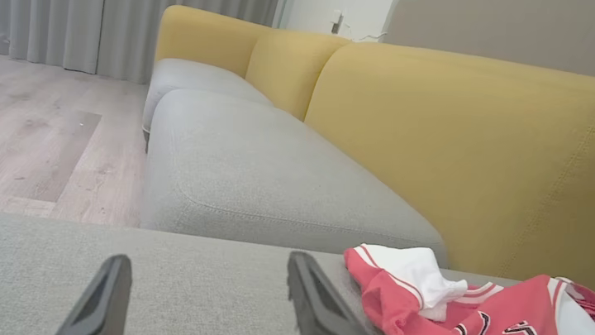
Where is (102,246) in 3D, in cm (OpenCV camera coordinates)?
(-19.0, 7.5, 36.3)

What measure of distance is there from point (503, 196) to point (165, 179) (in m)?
0.62

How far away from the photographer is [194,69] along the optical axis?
229.7 centimetres

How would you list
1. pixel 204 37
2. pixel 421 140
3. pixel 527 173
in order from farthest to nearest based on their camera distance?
pixel 204 37
pixel 421 140
pixel 527 173

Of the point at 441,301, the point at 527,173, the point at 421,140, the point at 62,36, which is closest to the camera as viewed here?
the point at 441,301

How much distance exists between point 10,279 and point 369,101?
46.84 inches

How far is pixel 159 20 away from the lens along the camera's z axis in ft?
11.45

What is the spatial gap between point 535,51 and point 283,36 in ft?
4.42

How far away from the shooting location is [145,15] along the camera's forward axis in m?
3.45

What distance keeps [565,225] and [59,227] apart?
0.80m

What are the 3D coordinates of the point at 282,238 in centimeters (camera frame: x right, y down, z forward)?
(-2.5, 11.8, 67.9)

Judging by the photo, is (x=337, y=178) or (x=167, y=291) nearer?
(x=167, y=291)

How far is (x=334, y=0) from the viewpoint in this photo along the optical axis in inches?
102.27

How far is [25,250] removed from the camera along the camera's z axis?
12.43 inches

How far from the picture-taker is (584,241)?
2.610 feet

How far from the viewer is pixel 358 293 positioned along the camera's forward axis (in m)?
0.42

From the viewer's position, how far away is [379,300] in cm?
35.0

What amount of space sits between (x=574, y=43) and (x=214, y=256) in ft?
3.67

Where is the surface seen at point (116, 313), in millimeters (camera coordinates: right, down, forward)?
(-39, 32, 80)

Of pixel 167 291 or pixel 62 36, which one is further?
pixel 62 36

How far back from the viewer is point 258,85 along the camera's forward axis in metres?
2.48

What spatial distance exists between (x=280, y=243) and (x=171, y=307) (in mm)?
386

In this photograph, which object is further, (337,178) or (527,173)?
(337,178)
